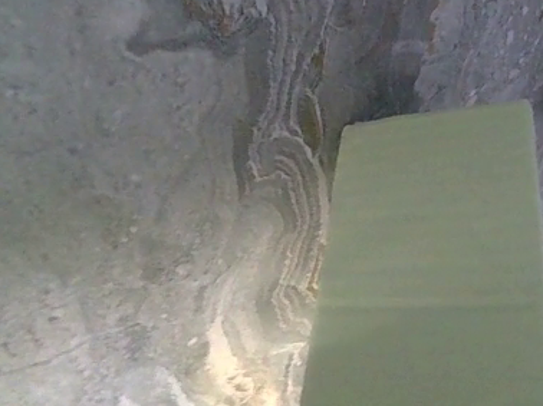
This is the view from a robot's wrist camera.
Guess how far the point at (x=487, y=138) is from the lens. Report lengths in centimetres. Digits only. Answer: 10.3
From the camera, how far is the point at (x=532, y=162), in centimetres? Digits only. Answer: 9.7
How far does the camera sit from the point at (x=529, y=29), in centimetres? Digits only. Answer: 14.9
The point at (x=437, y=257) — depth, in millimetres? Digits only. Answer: 93
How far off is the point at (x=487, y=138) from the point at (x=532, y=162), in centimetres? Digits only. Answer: 1.0
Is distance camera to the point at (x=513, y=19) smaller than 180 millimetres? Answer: Yes
